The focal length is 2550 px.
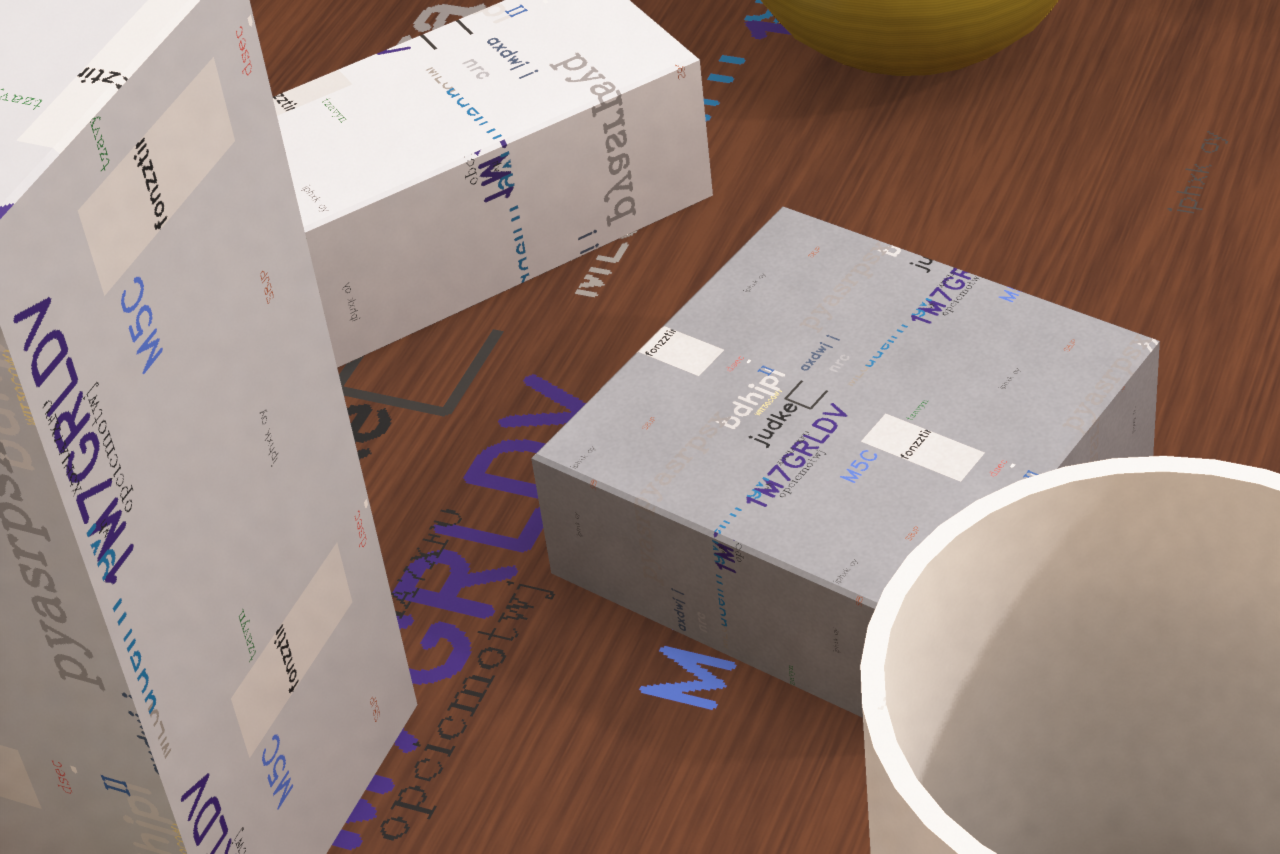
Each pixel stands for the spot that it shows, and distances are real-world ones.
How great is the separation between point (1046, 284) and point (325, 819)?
0.191 m

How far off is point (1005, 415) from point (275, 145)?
0.148m

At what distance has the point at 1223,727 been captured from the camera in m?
0.380

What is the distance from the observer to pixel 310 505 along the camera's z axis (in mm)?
400

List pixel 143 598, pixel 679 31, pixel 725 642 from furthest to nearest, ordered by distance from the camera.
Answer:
pixel 679 31, pixel 725 642, pixel 143 598

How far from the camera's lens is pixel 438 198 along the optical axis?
512mm

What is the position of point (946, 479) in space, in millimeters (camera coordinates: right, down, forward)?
(53, 9, 439)

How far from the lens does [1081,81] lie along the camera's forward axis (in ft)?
1.875

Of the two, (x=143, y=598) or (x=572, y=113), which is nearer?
(x=143, y=598)

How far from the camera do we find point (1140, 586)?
0.363m

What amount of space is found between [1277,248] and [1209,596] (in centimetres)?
17.9

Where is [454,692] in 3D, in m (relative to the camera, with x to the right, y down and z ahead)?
(-0.033, 0.048, 0.457)

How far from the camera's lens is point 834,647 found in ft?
1.424

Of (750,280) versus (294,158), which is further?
(294,158)

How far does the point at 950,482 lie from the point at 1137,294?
9.9 cm

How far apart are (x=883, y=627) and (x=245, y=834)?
0.406 feet

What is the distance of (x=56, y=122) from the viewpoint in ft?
1.056

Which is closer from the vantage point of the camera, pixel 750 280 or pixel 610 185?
pixel 750 280

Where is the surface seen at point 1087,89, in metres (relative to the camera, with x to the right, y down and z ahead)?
(0.100, -0.075, 0.569)

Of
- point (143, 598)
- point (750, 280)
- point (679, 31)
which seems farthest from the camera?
point (679, 31)

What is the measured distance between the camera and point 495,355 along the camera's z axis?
0.523 meters

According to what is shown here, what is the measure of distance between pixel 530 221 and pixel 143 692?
0.190 metres

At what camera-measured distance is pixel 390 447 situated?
1.658 feet
